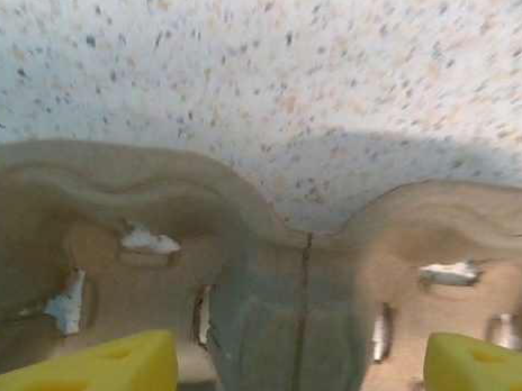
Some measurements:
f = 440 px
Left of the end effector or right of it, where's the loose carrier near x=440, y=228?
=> right
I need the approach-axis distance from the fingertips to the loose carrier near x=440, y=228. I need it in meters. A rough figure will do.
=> roughly 0.04 meters
